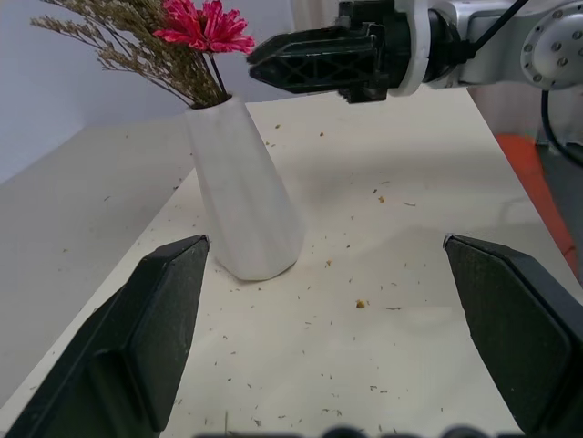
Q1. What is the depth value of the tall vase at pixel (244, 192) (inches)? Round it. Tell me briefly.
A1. Roughly 10 inches from the viewpoint.

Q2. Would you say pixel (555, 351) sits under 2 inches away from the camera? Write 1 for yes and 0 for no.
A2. 0

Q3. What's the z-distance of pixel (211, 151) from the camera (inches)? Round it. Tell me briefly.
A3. Approximately 10 inches.

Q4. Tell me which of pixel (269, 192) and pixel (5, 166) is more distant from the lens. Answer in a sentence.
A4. The more distant is pixel (5, 166).

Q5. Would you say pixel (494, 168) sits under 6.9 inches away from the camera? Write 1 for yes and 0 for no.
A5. 0

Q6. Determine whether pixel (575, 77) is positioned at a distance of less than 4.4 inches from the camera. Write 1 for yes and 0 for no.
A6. 0

